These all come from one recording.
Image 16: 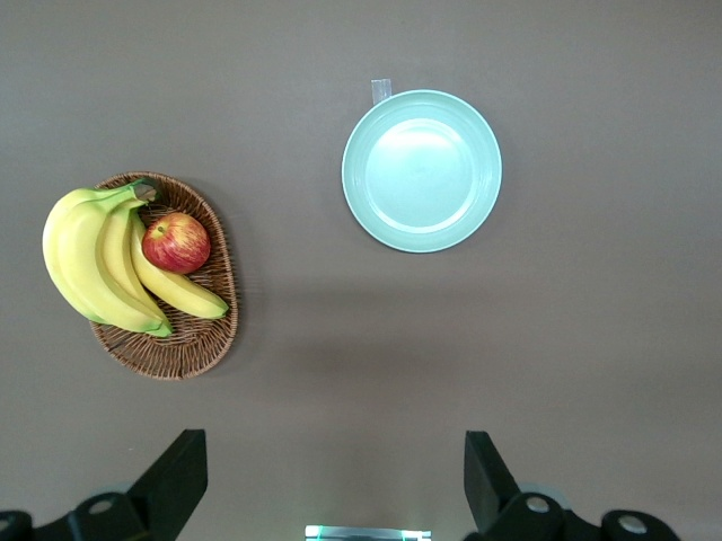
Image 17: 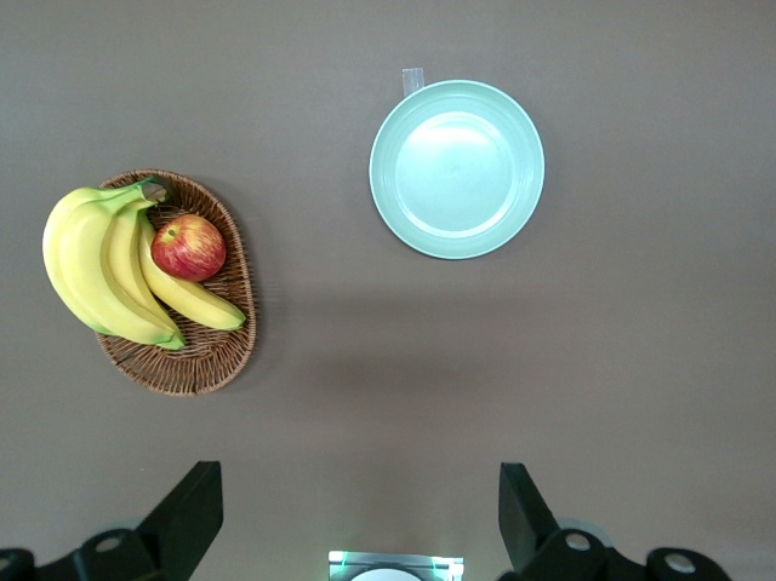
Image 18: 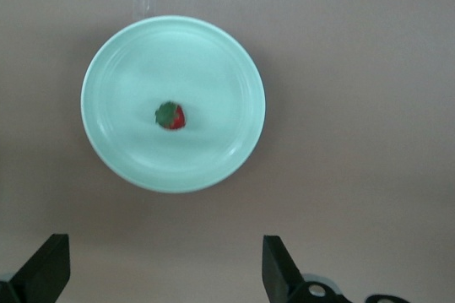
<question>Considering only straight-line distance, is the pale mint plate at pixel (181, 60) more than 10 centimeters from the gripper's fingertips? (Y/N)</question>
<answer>Y.</answer>
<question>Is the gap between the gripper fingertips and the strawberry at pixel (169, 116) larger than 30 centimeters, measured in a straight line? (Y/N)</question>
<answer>N.</answer>
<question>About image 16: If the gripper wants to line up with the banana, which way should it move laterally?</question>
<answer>left</answer>
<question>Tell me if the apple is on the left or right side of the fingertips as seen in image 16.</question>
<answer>left</answer>
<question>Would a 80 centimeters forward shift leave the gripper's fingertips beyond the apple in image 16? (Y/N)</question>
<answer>Y.</answer>
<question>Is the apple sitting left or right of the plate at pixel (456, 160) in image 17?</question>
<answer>left</answer>
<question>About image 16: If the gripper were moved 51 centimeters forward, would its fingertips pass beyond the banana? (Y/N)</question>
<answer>Y.</answer>
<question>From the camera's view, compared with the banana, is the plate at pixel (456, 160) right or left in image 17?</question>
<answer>right</answer>
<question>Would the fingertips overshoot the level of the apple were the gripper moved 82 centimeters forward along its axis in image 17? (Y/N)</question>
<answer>Y.</answer>
